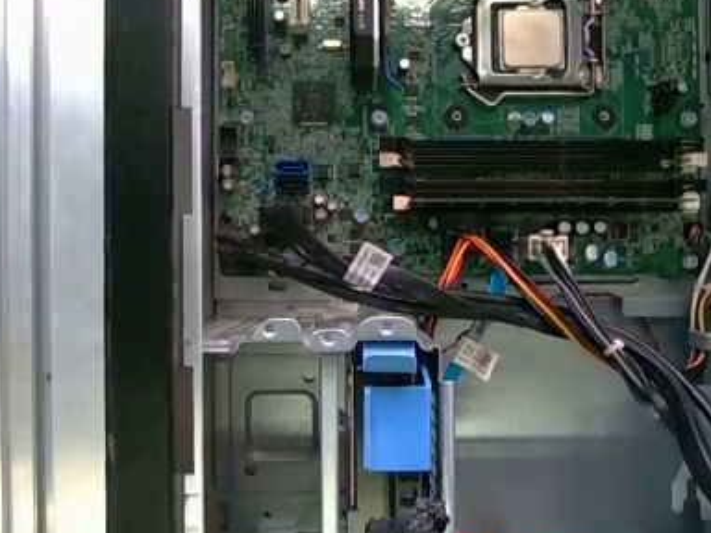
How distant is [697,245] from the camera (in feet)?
1.21

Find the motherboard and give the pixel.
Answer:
(508, 34)

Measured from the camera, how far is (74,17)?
38.4cm

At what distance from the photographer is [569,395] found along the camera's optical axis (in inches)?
15.25

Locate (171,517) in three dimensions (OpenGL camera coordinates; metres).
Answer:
(-0.053, -0.072, -0.210)

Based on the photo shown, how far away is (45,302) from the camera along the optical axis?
384 millimetres

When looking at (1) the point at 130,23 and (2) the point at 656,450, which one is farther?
(2) the point at 656,450

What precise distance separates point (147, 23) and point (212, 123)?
157 millimetres

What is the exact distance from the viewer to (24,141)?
383 mm

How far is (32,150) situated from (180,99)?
20.6 centimetres

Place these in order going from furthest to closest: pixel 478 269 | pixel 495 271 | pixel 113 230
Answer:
pixel 478 269, pixel 495 271, pixel 113 230

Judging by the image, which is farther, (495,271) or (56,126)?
(56,126)

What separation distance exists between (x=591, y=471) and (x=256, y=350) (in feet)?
0.78

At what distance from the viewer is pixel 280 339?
226 millimetres

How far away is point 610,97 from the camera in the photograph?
1.213ft

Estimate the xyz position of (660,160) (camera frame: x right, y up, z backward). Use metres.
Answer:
(0.152, 0.053, -0.362)

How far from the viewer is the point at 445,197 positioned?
0.35 meters

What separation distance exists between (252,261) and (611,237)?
178 mm
